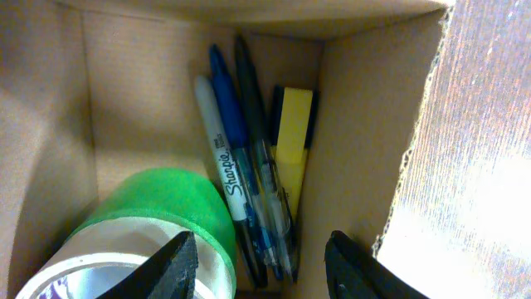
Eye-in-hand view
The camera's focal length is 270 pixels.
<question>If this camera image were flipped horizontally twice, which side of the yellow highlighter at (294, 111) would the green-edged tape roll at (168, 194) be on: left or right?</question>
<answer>Left.</answer>
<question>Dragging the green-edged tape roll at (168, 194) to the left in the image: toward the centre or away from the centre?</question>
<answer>Away from the centre.</answer>
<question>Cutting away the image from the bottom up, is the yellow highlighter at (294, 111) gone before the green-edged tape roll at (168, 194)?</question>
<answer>No.</answer>
